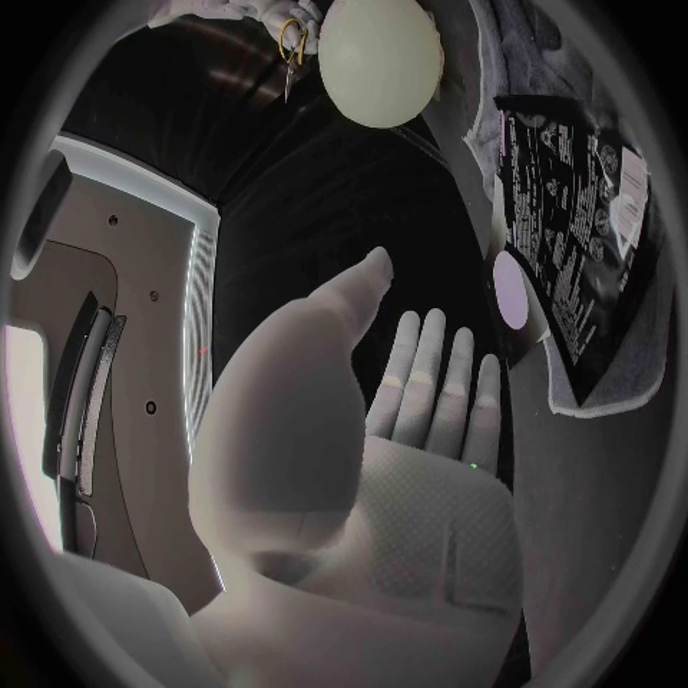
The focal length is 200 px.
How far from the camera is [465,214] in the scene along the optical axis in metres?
0.55

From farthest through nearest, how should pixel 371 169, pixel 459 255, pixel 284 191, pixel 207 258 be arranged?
pixel 207 258, pixel 284 191, pixel 371 169, pixel 459 255

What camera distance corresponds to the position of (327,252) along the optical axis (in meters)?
0.79

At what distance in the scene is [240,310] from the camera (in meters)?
1.06

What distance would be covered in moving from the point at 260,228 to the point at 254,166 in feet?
1.53

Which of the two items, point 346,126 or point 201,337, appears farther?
point 201,337

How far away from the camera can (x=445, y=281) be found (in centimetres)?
57.9

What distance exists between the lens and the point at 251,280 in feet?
3.37

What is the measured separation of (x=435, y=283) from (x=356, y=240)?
0.34m

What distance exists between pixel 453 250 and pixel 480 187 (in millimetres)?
390

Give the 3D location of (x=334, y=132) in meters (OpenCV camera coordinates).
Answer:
(-0.061, -0.887, 0.810)

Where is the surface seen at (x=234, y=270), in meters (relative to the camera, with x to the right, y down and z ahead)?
(-0.737, -0.376, 1.130)

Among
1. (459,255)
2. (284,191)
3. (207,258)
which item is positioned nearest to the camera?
(459,255)

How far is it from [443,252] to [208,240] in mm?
1595

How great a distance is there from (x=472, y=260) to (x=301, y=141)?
1070 millimetres

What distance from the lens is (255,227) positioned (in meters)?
1.05

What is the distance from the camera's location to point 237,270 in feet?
3.65

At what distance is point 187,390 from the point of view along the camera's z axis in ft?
3.48

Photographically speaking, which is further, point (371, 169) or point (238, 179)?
point (238, 179)

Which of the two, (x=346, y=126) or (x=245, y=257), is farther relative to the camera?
(x=245, y=257)

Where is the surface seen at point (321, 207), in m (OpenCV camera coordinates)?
(-0.114, -0.501, 0.824)

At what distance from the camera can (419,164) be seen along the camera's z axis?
622 mm

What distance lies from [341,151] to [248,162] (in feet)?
2.51
